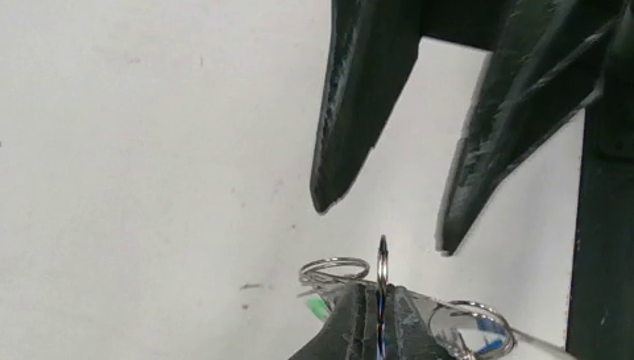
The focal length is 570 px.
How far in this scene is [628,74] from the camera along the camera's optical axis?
442mm

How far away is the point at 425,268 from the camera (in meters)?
0.414

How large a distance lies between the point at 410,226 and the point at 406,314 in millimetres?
322

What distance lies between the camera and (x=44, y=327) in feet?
1.483

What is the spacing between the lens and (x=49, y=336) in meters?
0.447

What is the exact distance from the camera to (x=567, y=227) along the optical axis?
0.409 m

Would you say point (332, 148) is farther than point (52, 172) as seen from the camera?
No

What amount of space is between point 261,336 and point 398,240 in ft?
0.404

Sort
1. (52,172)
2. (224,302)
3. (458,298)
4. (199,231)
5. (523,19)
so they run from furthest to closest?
(52,172)
(199,231)
(224,302)
(458,298)
(523,19)

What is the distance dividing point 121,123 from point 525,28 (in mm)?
462

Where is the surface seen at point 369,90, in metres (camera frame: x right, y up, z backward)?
(0.013, 0.022, -0.144)

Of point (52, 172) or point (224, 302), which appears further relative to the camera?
point (52, 172)

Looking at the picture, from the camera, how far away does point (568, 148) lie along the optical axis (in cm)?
44.1

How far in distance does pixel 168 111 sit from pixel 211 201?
0.103m

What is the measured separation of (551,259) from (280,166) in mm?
227

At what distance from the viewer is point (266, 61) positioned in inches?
21.12

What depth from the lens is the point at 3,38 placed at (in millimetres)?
606

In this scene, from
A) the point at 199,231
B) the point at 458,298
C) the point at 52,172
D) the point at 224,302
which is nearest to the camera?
the point at 458,298

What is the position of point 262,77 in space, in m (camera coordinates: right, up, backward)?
(-0.046, 0.090, -0.528)

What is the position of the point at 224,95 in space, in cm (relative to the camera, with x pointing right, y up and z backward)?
(-7.9, 7.3, -52.5)

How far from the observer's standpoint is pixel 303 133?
0.492m

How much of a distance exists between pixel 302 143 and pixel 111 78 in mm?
197
